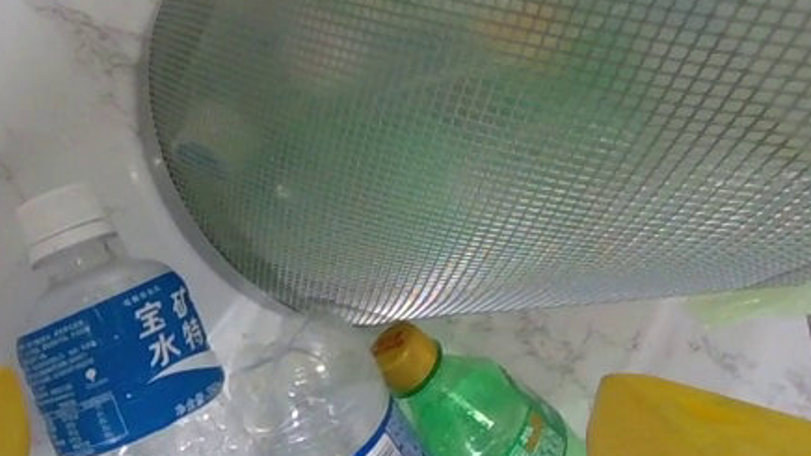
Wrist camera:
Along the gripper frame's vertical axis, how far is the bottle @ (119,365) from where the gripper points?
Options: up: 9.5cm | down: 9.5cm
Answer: down: 9.5cm
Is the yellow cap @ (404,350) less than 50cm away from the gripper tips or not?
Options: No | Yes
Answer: Yes
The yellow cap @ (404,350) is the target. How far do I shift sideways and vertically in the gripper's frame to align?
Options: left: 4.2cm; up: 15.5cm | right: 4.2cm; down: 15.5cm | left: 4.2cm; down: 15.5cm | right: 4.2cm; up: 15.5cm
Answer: right: 4.2cm; down: 15.5cm
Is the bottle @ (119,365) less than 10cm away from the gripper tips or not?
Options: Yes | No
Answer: No
